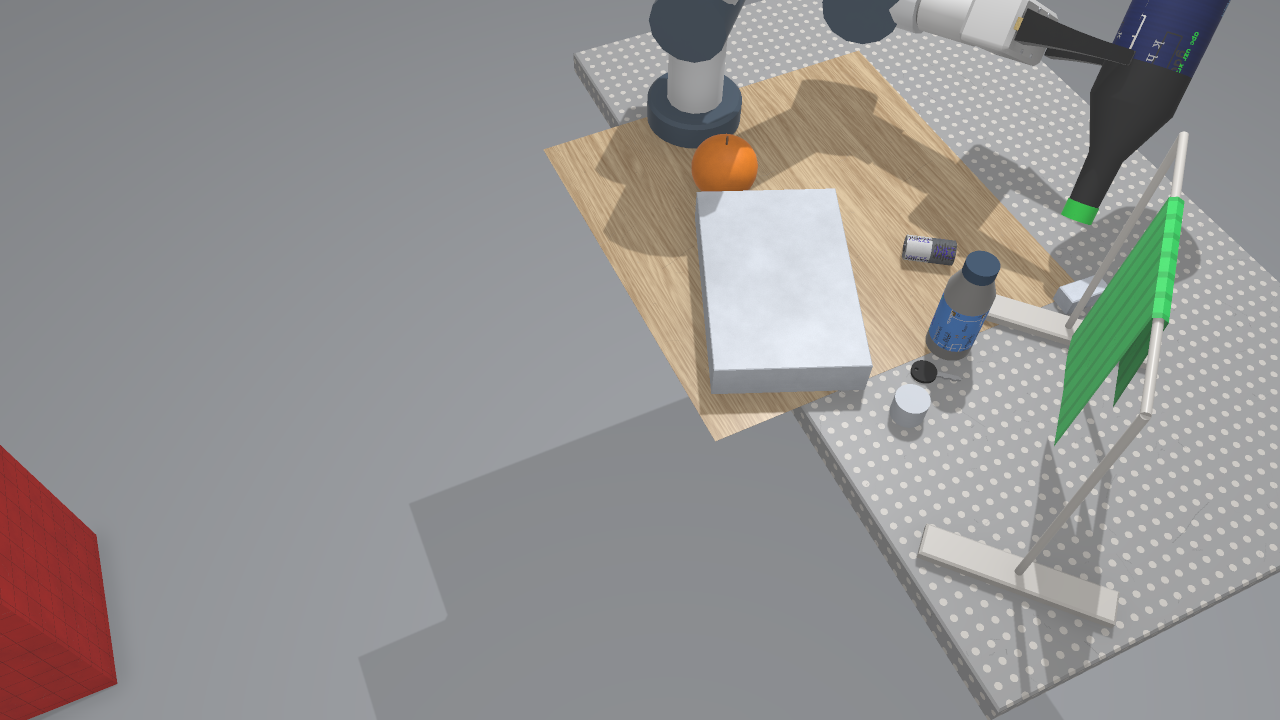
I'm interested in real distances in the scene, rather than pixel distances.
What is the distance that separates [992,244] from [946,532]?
355 mm

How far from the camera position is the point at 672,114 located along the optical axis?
42.92 inches

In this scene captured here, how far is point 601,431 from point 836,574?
54.3cm

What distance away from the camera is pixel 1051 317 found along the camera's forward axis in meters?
0.95

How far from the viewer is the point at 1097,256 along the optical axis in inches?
40.05

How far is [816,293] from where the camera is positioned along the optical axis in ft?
3.07

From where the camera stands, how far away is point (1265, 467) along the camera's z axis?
874mm

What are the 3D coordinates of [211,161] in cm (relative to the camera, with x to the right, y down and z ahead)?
(-107.8, -49.9, 244.2)

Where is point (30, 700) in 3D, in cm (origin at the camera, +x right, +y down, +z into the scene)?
(-101.2, 56.6, 161.3)

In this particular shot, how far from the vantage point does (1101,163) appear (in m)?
0.92

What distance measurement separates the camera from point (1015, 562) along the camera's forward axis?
80.7cm

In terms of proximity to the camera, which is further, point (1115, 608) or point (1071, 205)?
point (1071, 205)

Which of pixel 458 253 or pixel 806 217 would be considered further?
pixel 458 253

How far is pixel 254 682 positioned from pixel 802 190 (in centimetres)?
131.4

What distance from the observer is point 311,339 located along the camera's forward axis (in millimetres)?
2124

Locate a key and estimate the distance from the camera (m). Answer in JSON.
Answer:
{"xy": [929, 372], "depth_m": 0.928}

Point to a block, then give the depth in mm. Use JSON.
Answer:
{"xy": [1074, 293], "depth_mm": 961}

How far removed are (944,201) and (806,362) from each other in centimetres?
30.6

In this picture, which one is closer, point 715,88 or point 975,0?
point 975,0
